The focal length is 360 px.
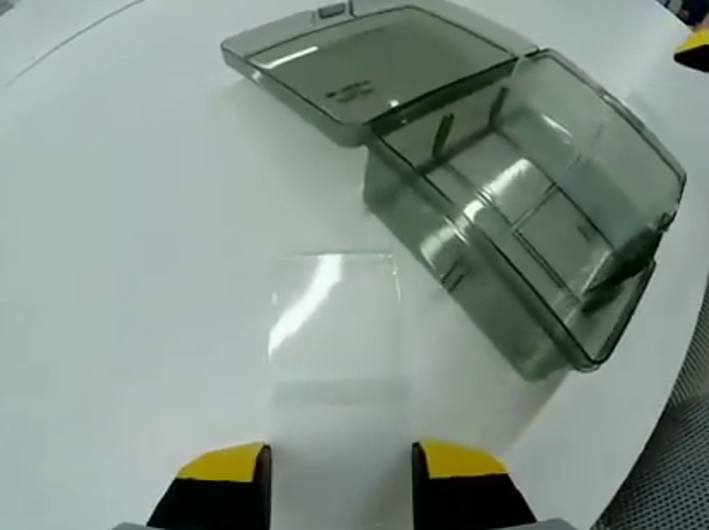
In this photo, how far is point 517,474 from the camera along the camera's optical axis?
11.8cm

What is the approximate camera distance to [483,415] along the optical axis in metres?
0.128

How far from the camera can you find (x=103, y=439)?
109 millimetres

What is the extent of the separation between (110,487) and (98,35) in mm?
385

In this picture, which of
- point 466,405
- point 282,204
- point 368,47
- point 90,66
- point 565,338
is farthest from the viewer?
point 90,66

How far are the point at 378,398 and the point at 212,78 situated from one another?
0.694 feet

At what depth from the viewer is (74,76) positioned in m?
0.206

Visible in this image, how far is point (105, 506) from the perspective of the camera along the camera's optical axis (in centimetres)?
9.6

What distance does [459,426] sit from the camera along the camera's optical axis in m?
0.126

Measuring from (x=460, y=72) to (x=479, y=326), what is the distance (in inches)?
5.35

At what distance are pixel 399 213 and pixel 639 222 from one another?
0.552ft

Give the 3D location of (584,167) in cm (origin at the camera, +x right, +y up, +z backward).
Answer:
(14.6, 6.4, -18.9)

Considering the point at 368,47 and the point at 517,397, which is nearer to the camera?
the point at 517,397

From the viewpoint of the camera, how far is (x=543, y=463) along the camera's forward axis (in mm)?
120

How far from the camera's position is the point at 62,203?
0.153m

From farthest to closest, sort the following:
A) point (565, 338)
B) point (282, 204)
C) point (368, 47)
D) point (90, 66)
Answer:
point (90, 66)
point (368, 47)
point (282, 204)
point (565, 338)

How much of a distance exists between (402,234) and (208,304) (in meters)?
0.085

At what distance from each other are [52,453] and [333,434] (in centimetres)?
13.0

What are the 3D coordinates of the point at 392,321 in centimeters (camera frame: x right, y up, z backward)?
(1.5, -2.2, -14.1)

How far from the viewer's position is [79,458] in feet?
0.338

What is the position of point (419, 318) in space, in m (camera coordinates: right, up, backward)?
(0.026, -0.021, -0.143)

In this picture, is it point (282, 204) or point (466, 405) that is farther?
point (282, 204)
